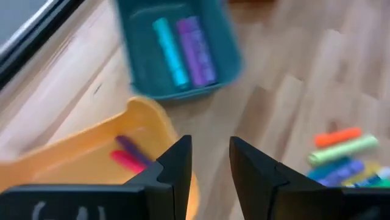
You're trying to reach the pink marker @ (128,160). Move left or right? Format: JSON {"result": "left"}
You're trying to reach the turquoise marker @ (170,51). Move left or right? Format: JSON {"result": "left"}
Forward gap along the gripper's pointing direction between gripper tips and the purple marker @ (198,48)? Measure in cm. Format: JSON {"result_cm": 23.3}
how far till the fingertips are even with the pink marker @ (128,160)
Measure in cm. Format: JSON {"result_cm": 12.6}
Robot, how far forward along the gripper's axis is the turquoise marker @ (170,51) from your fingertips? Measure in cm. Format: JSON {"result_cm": 21.9}
